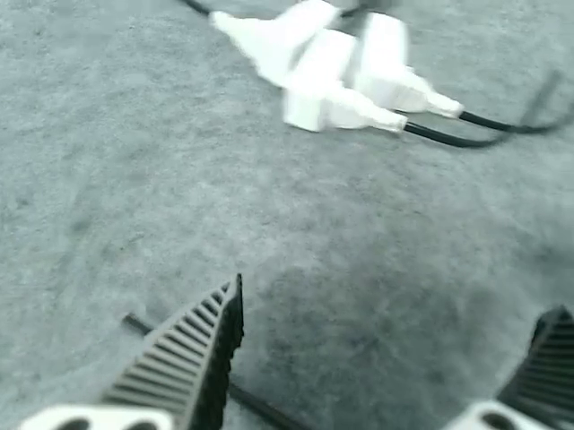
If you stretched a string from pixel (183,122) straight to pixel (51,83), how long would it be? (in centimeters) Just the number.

5.2

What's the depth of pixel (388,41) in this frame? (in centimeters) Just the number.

16.6

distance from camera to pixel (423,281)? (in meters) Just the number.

0.153

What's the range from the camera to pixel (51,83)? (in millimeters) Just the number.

157

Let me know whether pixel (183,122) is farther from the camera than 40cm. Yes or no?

No.

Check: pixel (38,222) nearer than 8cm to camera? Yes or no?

No.

